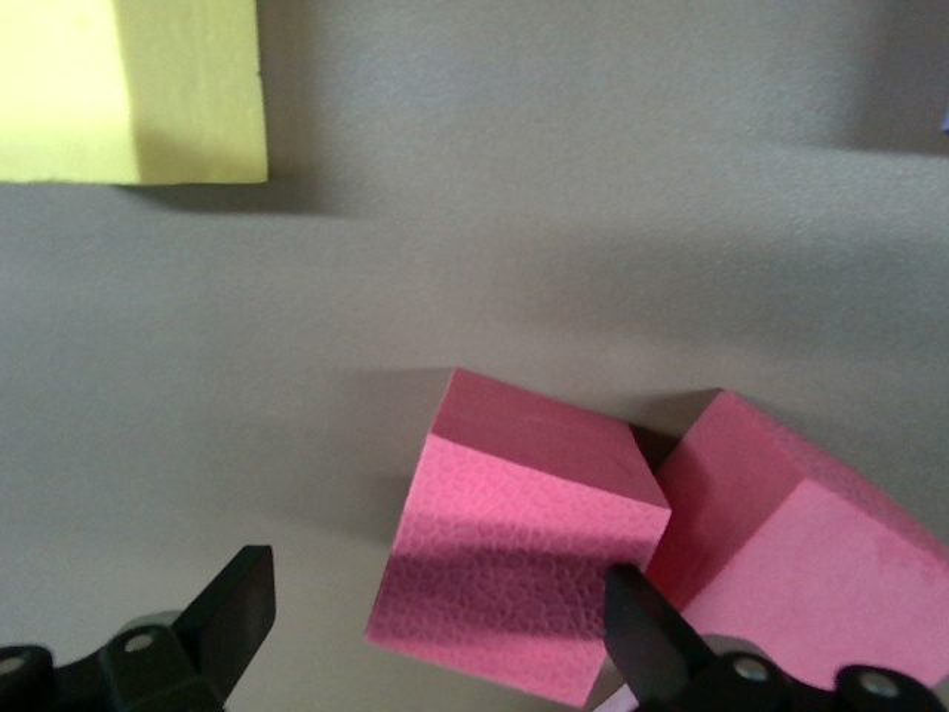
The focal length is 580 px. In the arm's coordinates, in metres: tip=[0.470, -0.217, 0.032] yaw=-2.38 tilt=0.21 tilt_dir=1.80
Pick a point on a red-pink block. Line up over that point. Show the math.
Red-pink block: at (536, 493)
Going straight down, the gripper lands at: (443, 579)
Gap right in the image ≈ 0.026 m
Gap up in the image ≈ 0.037 m
Image right, in the arm's axes = (cos(yaw), sin(yaw)) = (cos(-2.38), sin(-2.38)) = (-0.724, -0.690)
Image up, in the arm's axes = (-sin(yaw), cos(yaw)) = (0.690, -0.724)
Move = gap right × image right + gap up × image up = 0.026 × (-0.724, -0.690) + 0.037 × (0.690, -0.724) = (0.007, -0.045) m
Target = tip + move = (0.470, -0.217) + (0.007, -0.045) = (0.477, -0.262) m
Distance to move = √(0.007² + (-0.045)²) = 0.046 m
Lined up before moving (within 0.02 m)? 0.046 ≥ 0.02, so no
